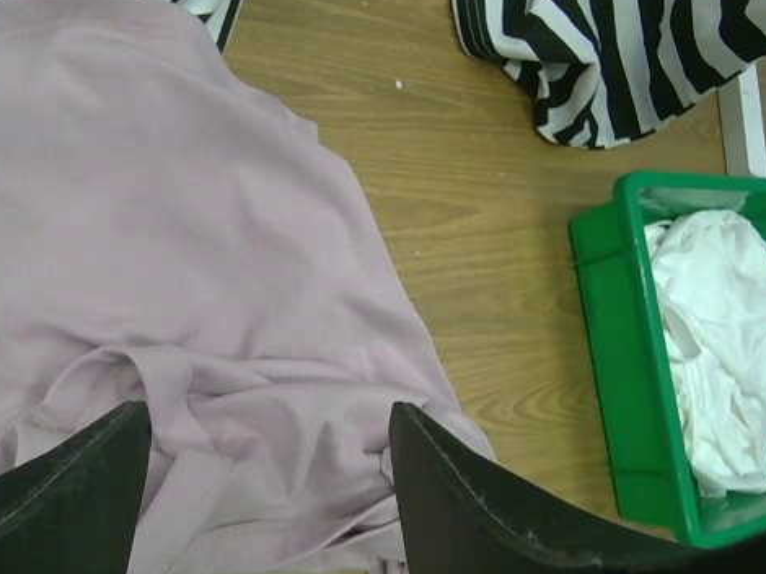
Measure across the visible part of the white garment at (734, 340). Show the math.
Physical size ≈ 22.0 cm
Edges: (710, 210), (763, 492)
Apparent size = √((763 − 710)² + (492 − 210)²) = 287 px
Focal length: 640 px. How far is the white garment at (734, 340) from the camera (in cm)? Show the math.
Depth = focal length × physical size / apparent size = 640 × 22.0 / 287 = 49.1 cm
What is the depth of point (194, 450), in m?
0.291
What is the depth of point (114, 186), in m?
0.316
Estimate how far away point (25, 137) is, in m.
0.294
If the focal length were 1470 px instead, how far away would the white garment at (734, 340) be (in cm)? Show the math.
Depth = focal length × physical size / apparent size = 1470 × 22.0 / 287 = 112.7 cm
